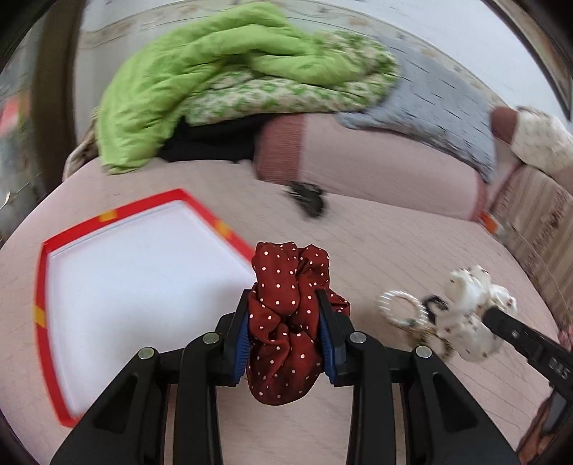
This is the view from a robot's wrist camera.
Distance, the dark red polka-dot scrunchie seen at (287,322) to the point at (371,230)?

As the crow flies, the dark red polka-dot scrunchie seen at (287,322) to the point at (371,230) is 335 millimeters.

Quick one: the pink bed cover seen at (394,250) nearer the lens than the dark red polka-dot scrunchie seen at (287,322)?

No

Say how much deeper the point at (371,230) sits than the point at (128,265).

In this image, the point at (371,230) is behind the point at (128,265) by roughly 172 millimeters.

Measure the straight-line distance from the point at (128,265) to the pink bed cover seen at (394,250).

The distance separating the point at (128,265) and the pink bed cover seen at (394,250) is roughly 402 millimeters.

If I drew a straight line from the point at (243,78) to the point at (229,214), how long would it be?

A string stretched from the point at (243,78) to the point at (229,214) would measure 376 millimeters.

